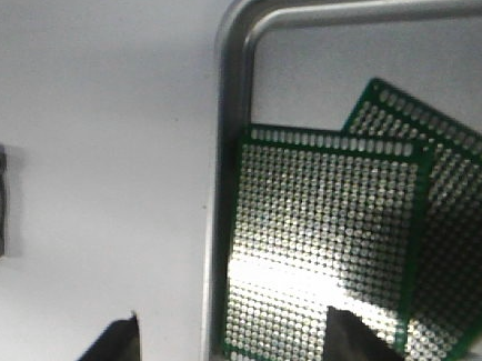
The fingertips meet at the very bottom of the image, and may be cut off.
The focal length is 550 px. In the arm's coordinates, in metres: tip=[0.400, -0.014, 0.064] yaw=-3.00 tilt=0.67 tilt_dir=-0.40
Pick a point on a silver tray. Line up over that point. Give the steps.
Silver tray: at (474, 34)
Spot straight below the gripper: (337, 307)
Offset right in the picture ~ 0.038 m
Offset up in the picture ~ 0.072 m
Picture right, in the arm's axes = (cos(yaw), sin(yaw)) = (cos(-3.00), sin(-3.00)) = (-0.990, -0.141)
Picture up, in the arm's axes = (-sin(yaw), cos(yaw)) = (0.141, -0.990)
Move = offset right * picture right + offset up * picture up = 0.038 * (-0.990, -0.141) + 0.072 * (0.141, -0.990) = (-0.027, -0.077) m
Goal = tip + move = (0.400, -0.014) + (-0.027, -0.077) = (0.373, -0.091) m
Distance to move = sqrt((-0.027)**2 + (-0.077)**2) = 0.082 m
Lined up before moving (within 0.02 m)? 0.082 >= 0.02, so no
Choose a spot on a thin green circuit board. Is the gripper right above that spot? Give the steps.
Thin green circuit board: at (329, 210)
Spot straight below the gripper: (337, 307)
Offset right in the picture ~ -0.002 m
Offset up in the picture ~ 0.029 m
Picture right, in the arm's axes = (cos(yaw), sin(yaw)) = (cos(-3.00), sin(-3.00)) = (-0.990, -0.141)
Picture up, in the arm's axes = (-sin(yaw), cos(yaw)) = (0.141, -0.990)
Move = offset right * picture right + offset up * picture up = -0.002 * (-0.990, -0.141) + 0.029 * (0.141, -0.990) = (0.006, -0.028) m
Goal = tip + move = (0.400, -0.014) + (0.006, -0.028) = (0.406, -0.042) m
Distance to move = sqrt(0.006**2 + (-0.028)**2) = 0.029 m
Lined up (within 0.02 m)? 0.029 >= 0.02, so no
